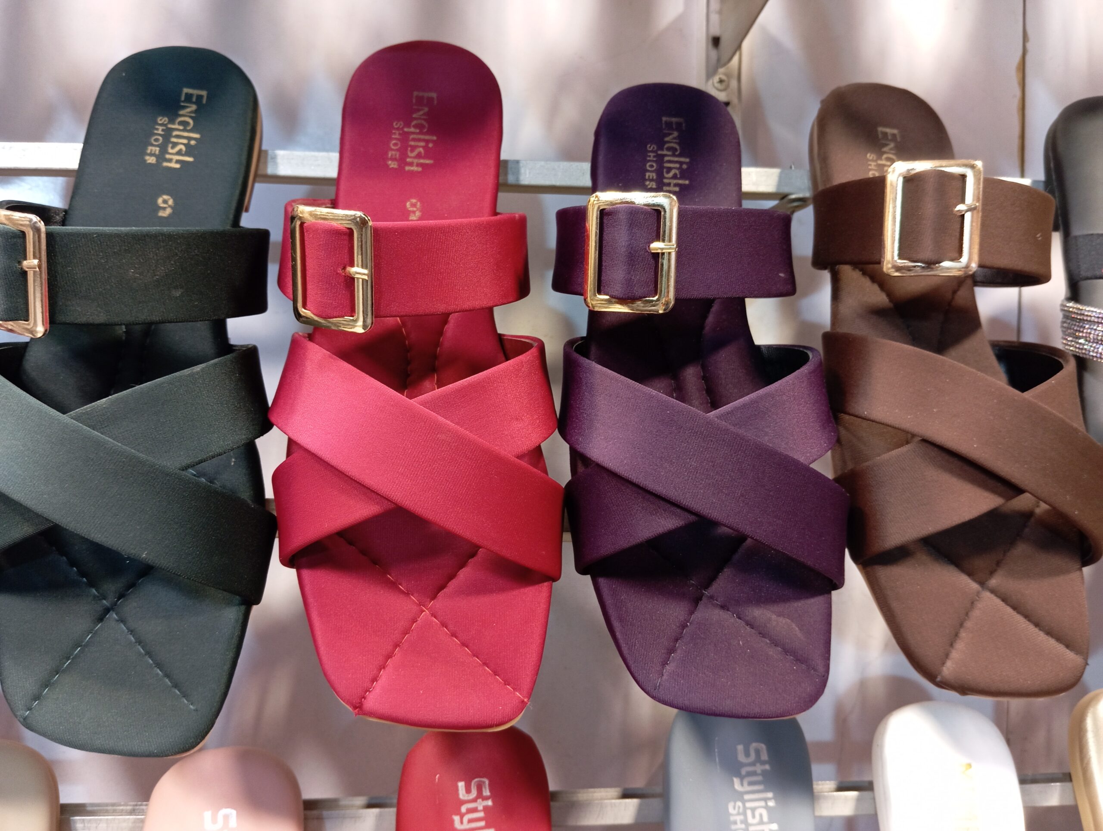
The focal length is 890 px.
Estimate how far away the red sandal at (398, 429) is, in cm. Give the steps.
Endpoints: (416, 43), (416, 725)
Real size: about 24.7 cm
Size in the image = 725 - 43 = 682 px
Distance = focal length * real size / size in the image = 890 * 24.7 / 682 = 32.2 cm
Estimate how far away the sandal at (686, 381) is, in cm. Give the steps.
Endpoints: (642, 86), (738, 717)
Real size: about 24.8 cm
Size in the image = sqrt((738 - 642)^2 + (717 - 86)^2) = 638 px
Distance = focal length * real size / size in the image = 890 * 24.8 / 638 = 34.6 cm
